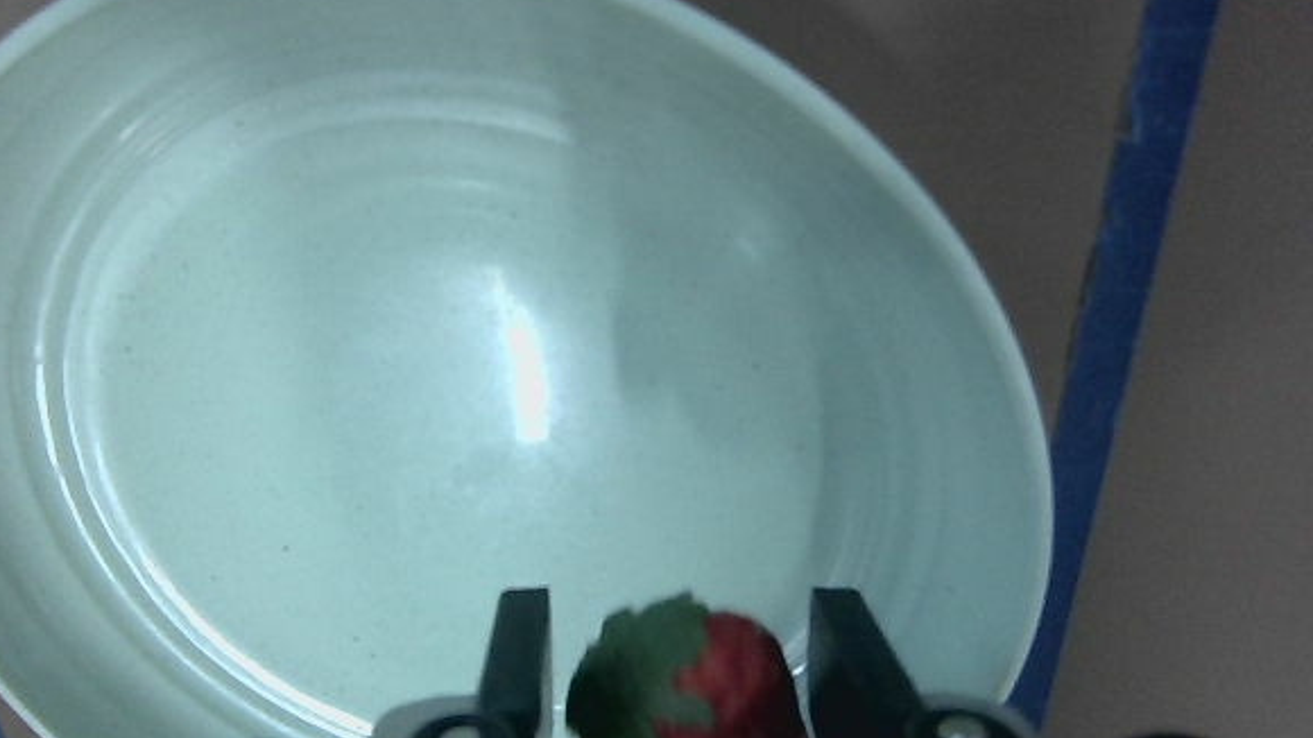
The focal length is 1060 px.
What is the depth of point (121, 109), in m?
0.160
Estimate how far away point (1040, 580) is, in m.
0.160
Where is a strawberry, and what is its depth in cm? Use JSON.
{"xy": [682, 693], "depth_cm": 13.9}
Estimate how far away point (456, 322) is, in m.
0.178
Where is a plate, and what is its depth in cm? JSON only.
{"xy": [345, 281], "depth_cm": 17.7}
